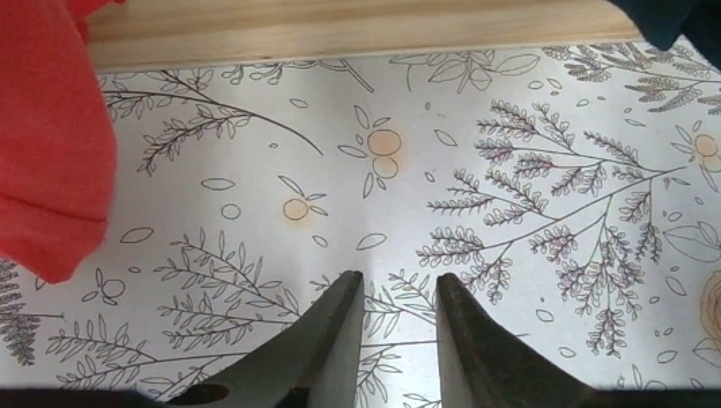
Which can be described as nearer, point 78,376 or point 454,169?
point 78,376

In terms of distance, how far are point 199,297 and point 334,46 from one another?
10.3cm

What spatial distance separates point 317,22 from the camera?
0.667 feet

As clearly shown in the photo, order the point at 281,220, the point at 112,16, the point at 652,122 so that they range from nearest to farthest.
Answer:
the point at 112,16
the point at 281,220
the point at 652,122

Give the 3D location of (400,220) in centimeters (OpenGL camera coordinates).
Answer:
(1.5, -0.6, -21.2)

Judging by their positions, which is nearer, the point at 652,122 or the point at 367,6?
the point at 367,6

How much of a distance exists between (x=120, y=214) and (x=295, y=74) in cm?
8.0

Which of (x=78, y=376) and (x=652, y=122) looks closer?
(x=78, y=376)

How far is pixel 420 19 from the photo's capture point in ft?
0.688

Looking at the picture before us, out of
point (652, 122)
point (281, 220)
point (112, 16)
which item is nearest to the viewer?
point (112, 16)

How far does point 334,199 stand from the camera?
21.2cm

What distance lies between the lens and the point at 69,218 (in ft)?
0.488

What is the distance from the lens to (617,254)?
21.6 cm

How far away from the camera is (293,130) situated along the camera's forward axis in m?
0.219

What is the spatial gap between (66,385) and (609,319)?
0.607 ft

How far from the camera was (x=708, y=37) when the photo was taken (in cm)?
11.1

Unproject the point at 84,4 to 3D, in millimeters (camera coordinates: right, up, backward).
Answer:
(-71, 52, -157)

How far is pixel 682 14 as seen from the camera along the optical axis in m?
0.108

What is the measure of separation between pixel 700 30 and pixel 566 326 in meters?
0.123

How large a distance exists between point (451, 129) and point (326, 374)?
0.512 feet

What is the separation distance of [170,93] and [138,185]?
1.44 inches

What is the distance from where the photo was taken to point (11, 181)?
0.127 m

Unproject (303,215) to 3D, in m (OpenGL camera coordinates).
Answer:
(-0.020, -0.004, -0.210)
